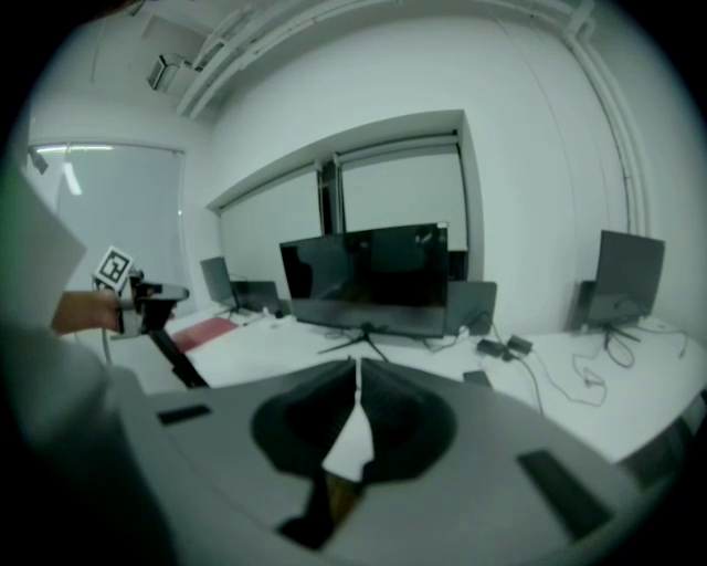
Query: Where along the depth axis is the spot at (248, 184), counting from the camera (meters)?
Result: Somewhere near 1.076 m.
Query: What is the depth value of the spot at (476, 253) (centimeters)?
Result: I'd say 69.2 cm.
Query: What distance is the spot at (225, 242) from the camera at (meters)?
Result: 1.441 m or so.
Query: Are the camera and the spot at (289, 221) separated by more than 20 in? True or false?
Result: true
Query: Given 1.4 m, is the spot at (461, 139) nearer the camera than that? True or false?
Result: true
